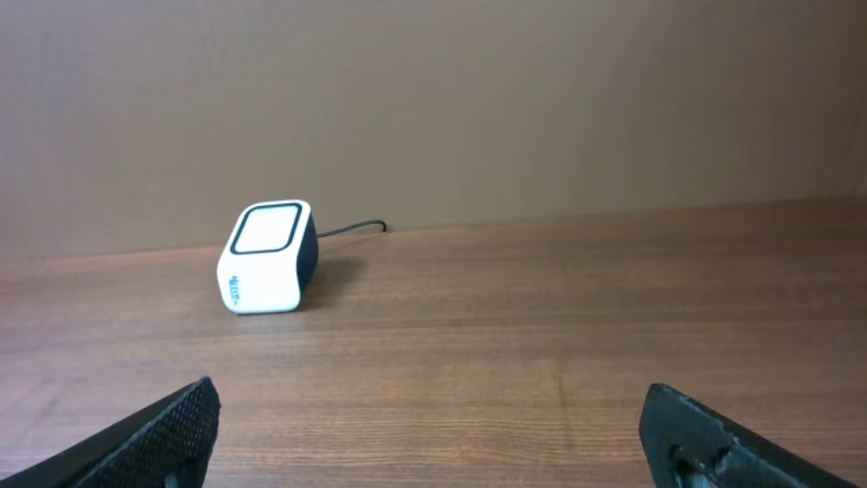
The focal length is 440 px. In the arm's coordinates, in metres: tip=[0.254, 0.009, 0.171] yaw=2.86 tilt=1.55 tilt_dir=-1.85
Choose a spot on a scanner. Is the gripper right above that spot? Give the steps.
Scanner: pixel (266, 258)
Spot straight below the gripper: below the picture
Gap right in the picture ≈ -0.191 m
Gap up in the picture ≈ 0.340 m
Picture right, in the arm's axes = (cos(yaw), sin(yaw)) = (cos(2.86), sin(2.86)) = (-0.961, 0.278)
Picture up, in the arm's axes = (-sin(yaw), cos(yaw)) = (-0.278, -0.961)
Move = gap right × picture right + gap up × picture up = -0.191 × (-0.961, 0.278) + 0.340 × (-0.278, -0.961) = (0.089, -0.380) m
Goal = tip + move = (0.254, 0.009) + (0.089, -0.380) = (0.343, -0.371) m
Length of the move = √(0.089² + (-0.380)²) = 0.390 m
Lined up (within 0.02 m)? 0.390 ≥ 0.02, so no
